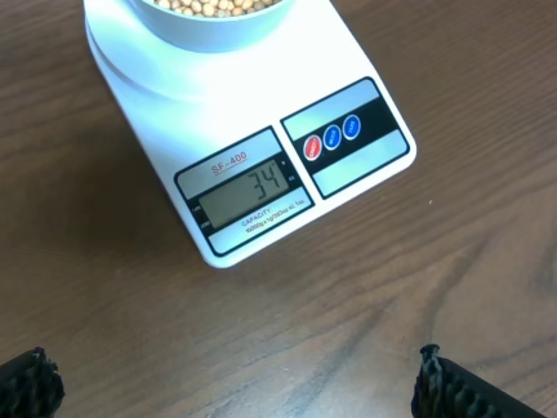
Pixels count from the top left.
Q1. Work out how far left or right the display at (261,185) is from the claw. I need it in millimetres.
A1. right: 13

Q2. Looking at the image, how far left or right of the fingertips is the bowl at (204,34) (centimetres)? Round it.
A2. left: 2

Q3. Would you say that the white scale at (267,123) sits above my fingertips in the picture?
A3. Yes

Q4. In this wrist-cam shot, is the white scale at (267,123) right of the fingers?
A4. Yes

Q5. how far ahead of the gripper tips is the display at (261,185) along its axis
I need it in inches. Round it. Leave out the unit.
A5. 7

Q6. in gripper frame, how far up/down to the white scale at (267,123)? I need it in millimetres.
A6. up: 20

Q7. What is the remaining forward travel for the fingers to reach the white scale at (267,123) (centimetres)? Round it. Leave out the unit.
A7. 19

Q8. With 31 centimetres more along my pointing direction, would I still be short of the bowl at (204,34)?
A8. No

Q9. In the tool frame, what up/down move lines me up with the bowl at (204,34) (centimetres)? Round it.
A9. up: 7

